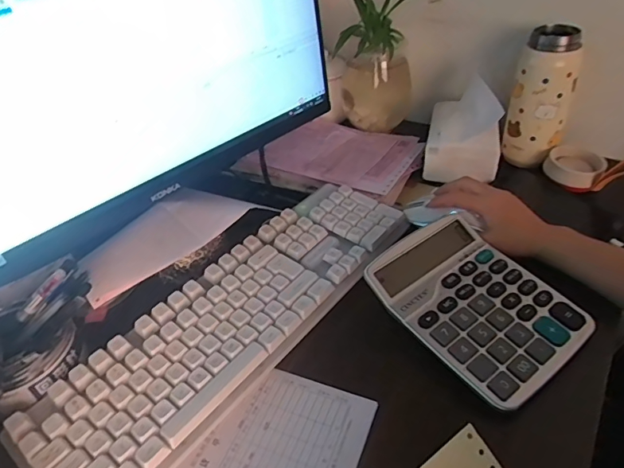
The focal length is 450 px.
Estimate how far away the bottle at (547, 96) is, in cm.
59.1
